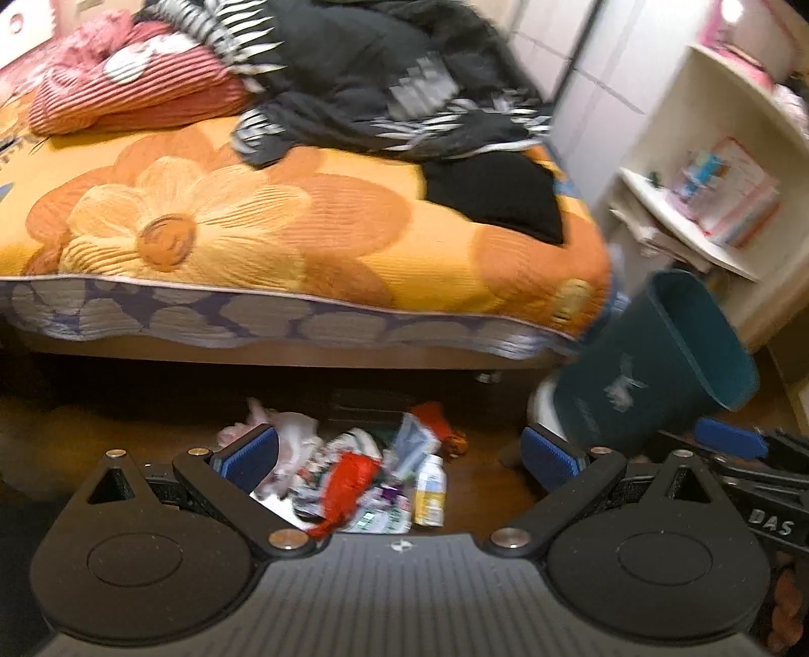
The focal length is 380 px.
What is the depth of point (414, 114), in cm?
52.5
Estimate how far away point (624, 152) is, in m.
0.743
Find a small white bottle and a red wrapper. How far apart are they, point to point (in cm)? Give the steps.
Small white bottle: pixel (430, 490), depth ≈ 62.0 cm
Red wrapper: pixel (349, 480), depth ≈ 57.1 cm
Offset in the image plane ≈ 13.8 cm
Depth offset = 62.0 − 57.1 = 4.9 cm
Straight-line distance = √(offset in the image plane² + depth offset²) = √(13.8² + 4.9²) = 14.6 cm
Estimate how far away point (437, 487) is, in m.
0.626
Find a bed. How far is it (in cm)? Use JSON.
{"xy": [283, 238], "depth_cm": 39.8}
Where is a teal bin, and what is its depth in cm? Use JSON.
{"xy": [658, 364], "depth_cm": 39.7}
